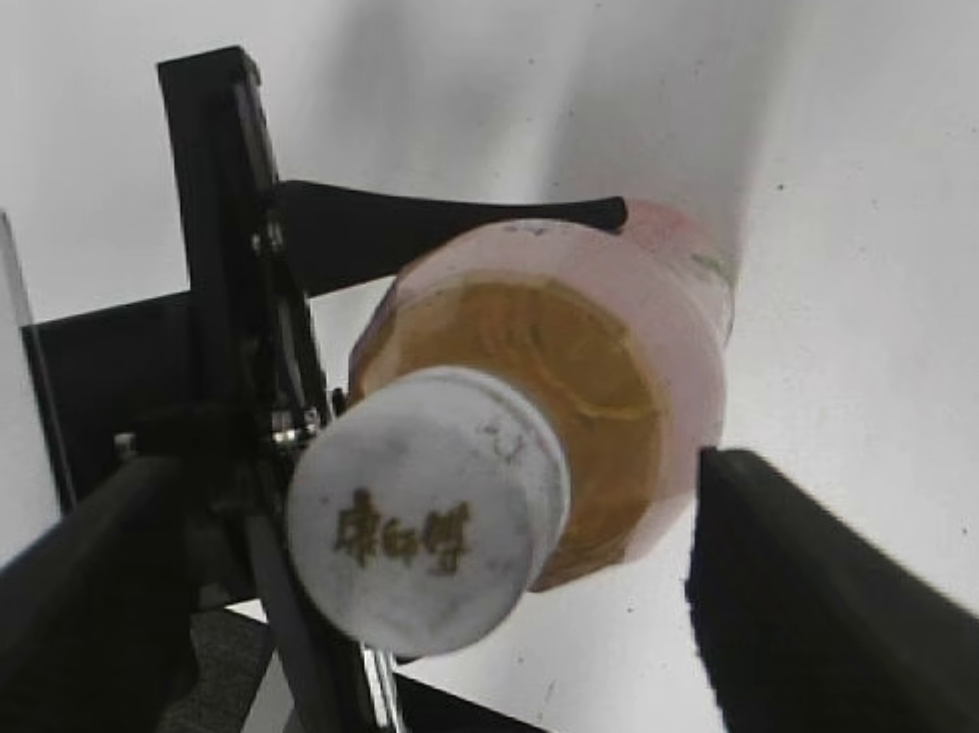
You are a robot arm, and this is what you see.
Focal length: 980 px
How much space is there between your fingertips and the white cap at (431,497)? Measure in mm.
approximately 12 millimeters
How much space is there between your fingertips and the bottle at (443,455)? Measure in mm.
approximately 15 millimeters
